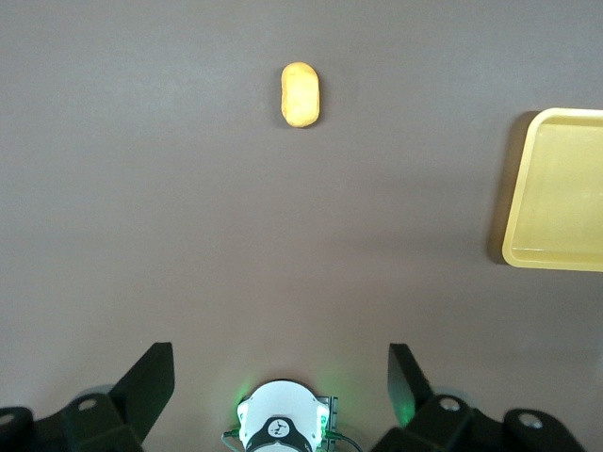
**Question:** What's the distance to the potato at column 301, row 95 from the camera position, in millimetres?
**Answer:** About 529 mm from the camera.

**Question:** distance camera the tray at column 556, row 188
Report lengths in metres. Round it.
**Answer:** 0.59 m or so.

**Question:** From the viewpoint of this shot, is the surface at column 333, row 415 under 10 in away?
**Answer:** no

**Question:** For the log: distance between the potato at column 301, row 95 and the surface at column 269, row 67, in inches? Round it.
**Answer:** That's roughly 3 in.

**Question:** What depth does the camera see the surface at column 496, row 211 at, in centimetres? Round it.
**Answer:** 61 cm, roughly.

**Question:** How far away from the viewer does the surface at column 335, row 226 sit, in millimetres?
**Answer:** It's about 631 mm away.

